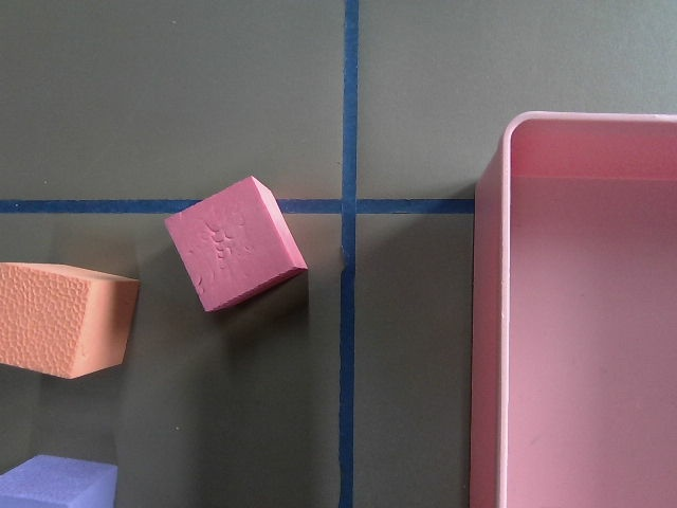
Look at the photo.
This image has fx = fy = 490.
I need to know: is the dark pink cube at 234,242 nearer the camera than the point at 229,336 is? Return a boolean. true
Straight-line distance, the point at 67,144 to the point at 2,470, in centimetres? Around 24.1 cm, point to point.
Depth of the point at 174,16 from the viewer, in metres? The depth is 0.359 m.
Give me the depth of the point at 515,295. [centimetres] Maybe 33.0 cm.
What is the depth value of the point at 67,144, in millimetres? Depth: 360 mm.
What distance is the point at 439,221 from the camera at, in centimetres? The camera is 34.0 cm from the point at 439,221.
